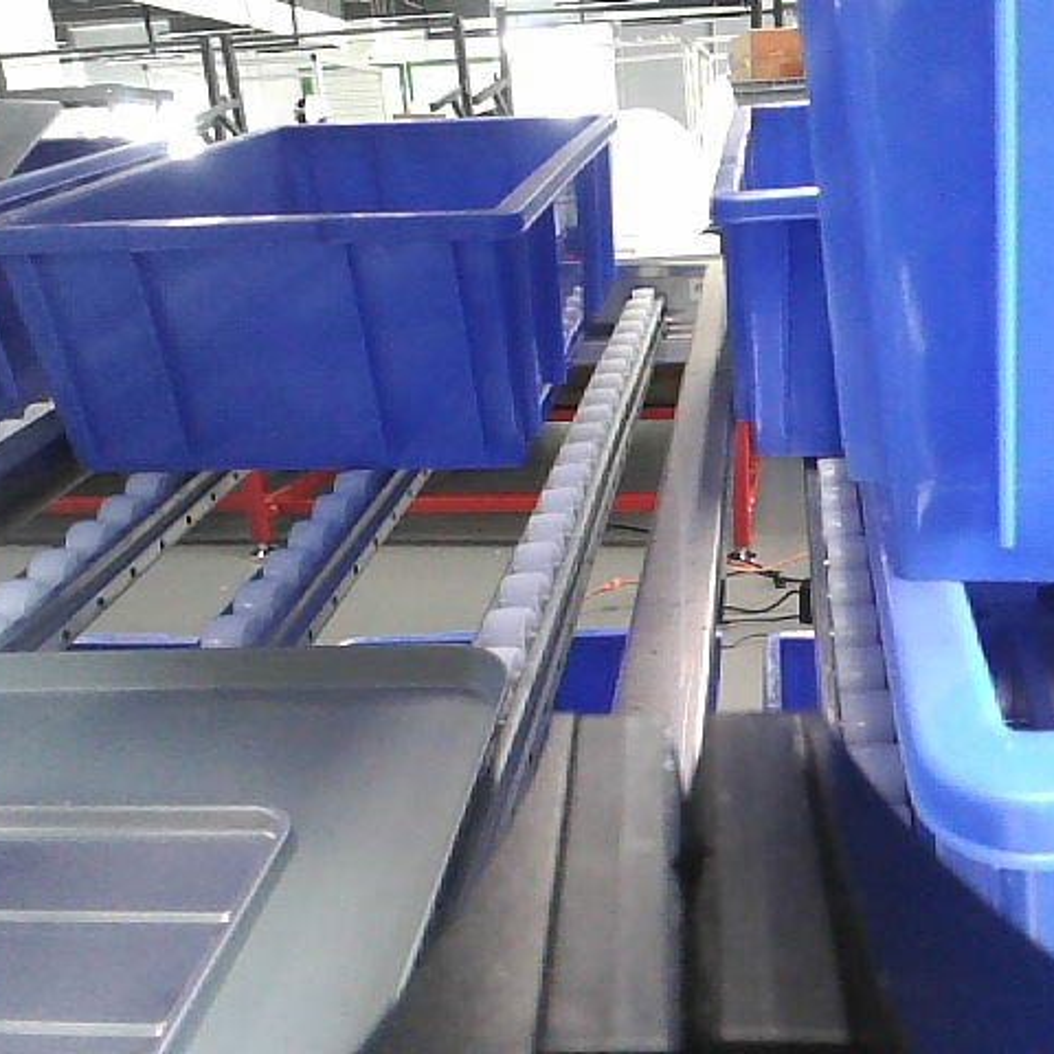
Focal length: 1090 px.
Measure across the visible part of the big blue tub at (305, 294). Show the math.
Real span ≈ 46.8 cm
Edge pixels: (16, 296), (603, 292)
Span in pixels = sqrt((603 - 16)^2 + (296 - 292)^2) = 587 px
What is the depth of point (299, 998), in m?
0.319
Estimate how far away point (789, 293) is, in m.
0.591
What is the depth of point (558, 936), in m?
0.079
